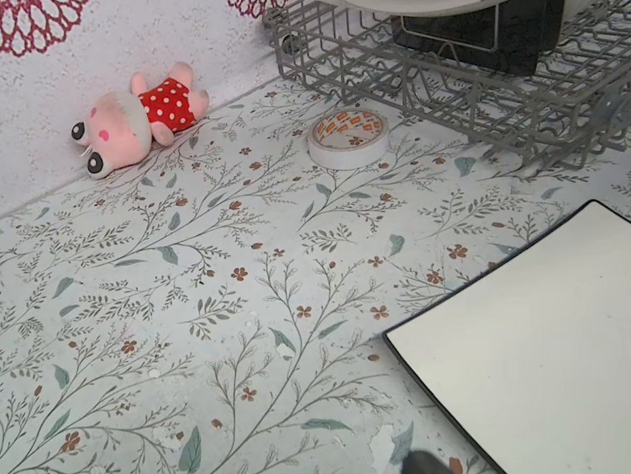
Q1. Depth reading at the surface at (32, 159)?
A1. About 59.6 cm

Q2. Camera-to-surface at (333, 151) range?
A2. About 54.0 cm

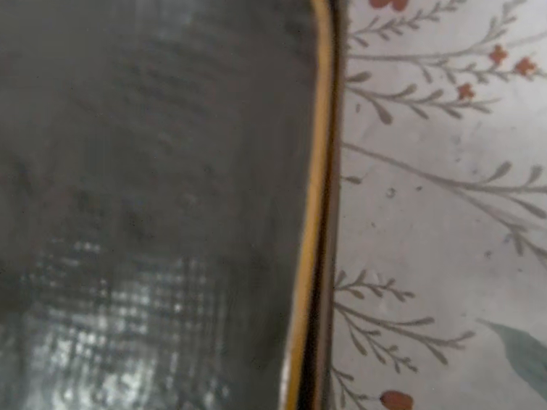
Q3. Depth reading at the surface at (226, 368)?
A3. About 9.4 cm

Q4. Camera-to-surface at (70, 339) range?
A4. About 11.0 cm

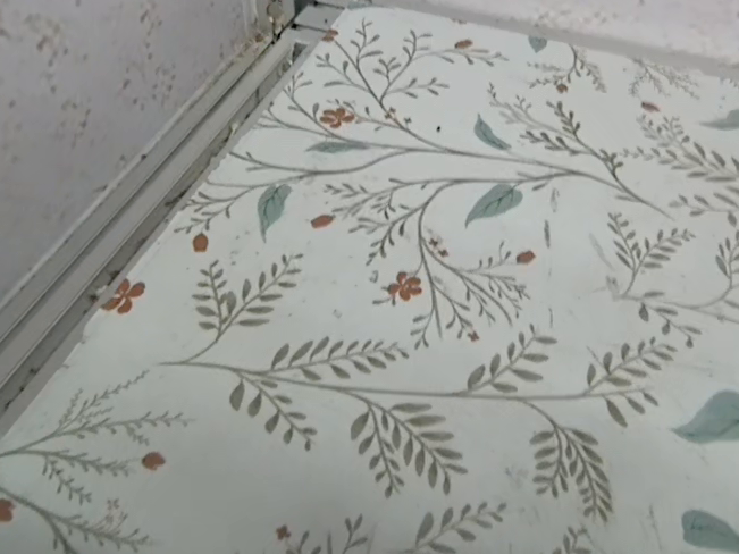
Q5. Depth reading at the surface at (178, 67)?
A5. About 42.4 cm

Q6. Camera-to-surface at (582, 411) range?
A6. About 26.2 cm

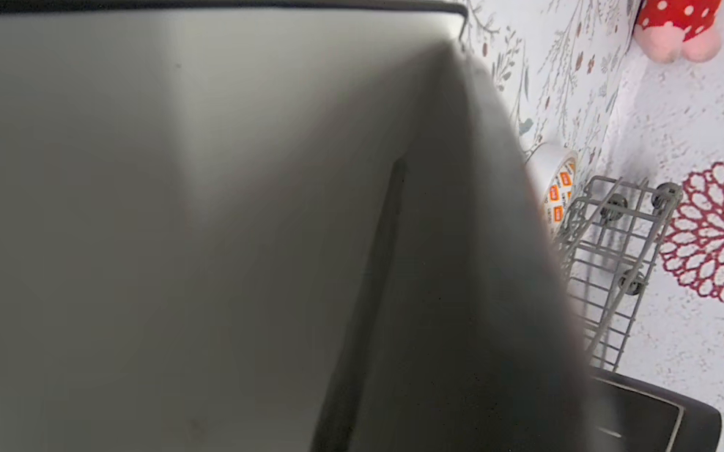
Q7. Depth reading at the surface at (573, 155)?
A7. About 44.1 cm

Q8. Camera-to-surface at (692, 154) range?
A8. About 62.6 cm

